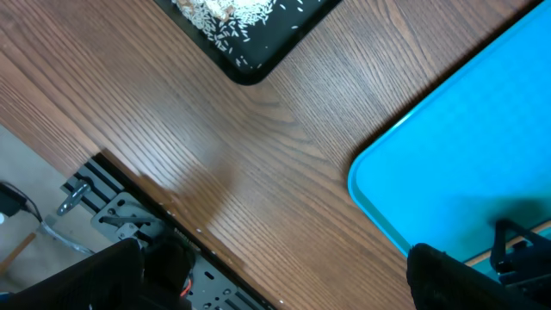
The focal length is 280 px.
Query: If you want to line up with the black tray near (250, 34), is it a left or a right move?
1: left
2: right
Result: 1
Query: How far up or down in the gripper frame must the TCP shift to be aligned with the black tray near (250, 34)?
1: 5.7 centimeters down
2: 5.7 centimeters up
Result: 2
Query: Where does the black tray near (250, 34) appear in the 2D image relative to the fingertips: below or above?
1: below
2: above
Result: 2
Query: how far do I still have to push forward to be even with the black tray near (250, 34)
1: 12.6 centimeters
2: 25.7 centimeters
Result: 2
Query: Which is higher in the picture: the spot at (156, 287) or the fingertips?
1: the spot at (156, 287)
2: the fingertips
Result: 2
